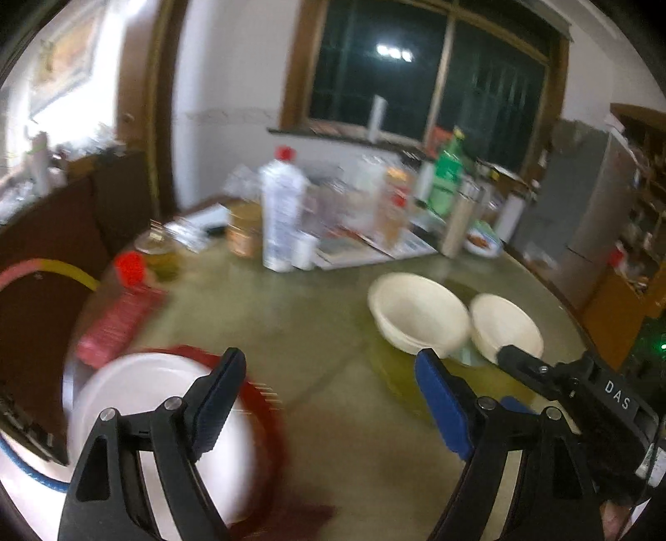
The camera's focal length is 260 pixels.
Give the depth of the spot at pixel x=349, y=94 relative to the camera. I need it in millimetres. approximately 1325 millimetres
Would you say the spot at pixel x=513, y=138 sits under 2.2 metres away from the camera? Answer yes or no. yes
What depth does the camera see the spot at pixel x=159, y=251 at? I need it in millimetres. approximately 346 millimetres
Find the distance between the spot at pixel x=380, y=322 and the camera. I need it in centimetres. approximately 31.5 centimetres
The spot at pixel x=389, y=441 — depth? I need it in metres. approximately 0.243 metres
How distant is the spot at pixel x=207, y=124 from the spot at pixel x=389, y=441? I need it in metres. approximately 1.826 metres
